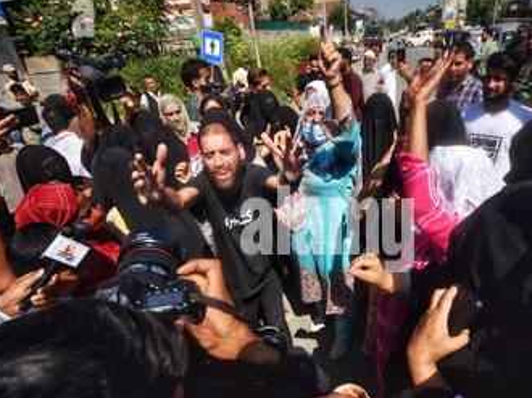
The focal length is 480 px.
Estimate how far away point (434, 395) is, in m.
0.89
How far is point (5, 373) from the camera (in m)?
0.55
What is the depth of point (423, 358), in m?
0.91
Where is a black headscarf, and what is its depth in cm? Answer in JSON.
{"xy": [523, 294], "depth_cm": 80.7}
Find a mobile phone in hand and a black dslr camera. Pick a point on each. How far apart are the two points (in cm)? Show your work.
Mobile phone in hand: at (463, 310), depth ≈ 88.8 cm
Black dslr camera: at (153, 281), depth ≈ 81.2 cm
Difference across the image ≈ 55.3 cm
Depth difference = 88.8 − 81.2 = 7.6 cm
Total distance = √(difference across the image² + depth difference²) = √(55.3² + 7.6²) = 55.8 cm
